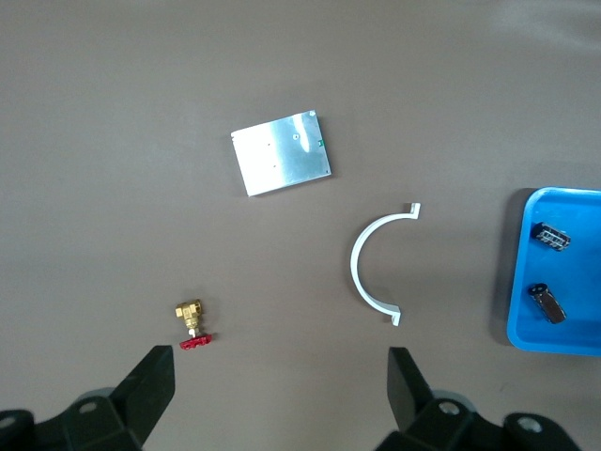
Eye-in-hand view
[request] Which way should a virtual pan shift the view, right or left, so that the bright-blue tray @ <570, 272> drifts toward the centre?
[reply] right
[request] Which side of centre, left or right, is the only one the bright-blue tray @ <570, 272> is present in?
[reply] right
